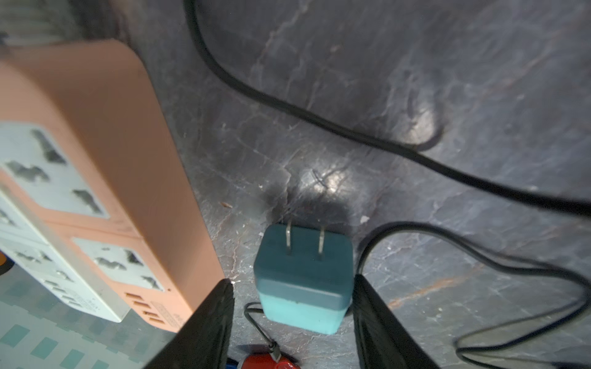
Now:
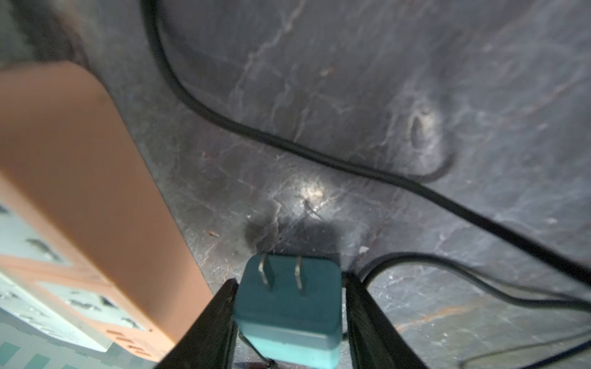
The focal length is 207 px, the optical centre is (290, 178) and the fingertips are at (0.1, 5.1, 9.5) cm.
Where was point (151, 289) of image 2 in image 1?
[173, 249]
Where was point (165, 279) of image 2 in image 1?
[184, 244]
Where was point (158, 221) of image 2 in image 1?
[179, 189]
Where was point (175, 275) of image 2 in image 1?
[191, 242]
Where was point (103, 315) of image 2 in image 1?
[126, 275]
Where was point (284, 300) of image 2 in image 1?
[302, 262]
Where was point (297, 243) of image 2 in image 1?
[303, 214]
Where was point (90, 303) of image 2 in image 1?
[117, 261]
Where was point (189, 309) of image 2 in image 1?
[203, 281]
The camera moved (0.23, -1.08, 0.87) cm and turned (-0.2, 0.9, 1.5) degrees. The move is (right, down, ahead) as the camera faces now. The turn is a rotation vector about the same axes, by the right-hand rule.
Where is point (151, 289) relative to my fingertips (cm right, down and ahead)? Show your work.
In image 1: (173, 249)
Lens distortion: small
With the camera's turn undone = (173, 249) rotated by (0.2, -0.9, -1.5) degrees = (171, 252)
Parallax in y = 252 − 289 = -37 px
Pixels from centre = 252 − 178 = 74 px
Depth = (focal length × move down − pixels from centre × move ahead) / parallax = (207 × (-1.08) − 74 × 0.87) / (-37) = (-223.56 − 64.38) / (-37) = -287.94 / (-37) = 7.8 cm
Right of the camera ≈ -5.2 cm
Down from the camera ≈ 3.9 cm
From the fingertips = (right, down, depth) − fingertips = (-5.2, 3.9, 7.8) − (0.1, 5.1, 9.5) = (-5.3, -1.2, -1.7) cm
If I closed now, would that point be between the fingertips? no
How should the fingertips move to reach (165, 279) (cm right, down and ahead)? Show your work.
In image 1: (184, 244)
Lens distortion: small
With the camera's turn undone = (184, 244) rotated by (0.2, -0.9, -1.5) degrees = (182, 247)
Parallax in y = 247 − 279 = -32 px
Pixels from centre = 247 − 178 = 69 px
Depth = (focal length × move down − pixels from centre × move ahead) / parallax = (207 × (-1.08) − 69 × 0.87) / (-32) = (-223.56 − 60.03) / (-32) = -283.59 / (-32) = 8.9 cm
Right of the camera ≈ -5.4 cm
Down from the camera ≈ 4.1 cm
From the fingertips = (right, down, depth) − fingertips = (-5.4, 4.1, 8.9) − (0.1, 5.1, 9.5) = (-5.5, -1.0, -0.6) cm
If I closed now, would that point be between the fingertips? no
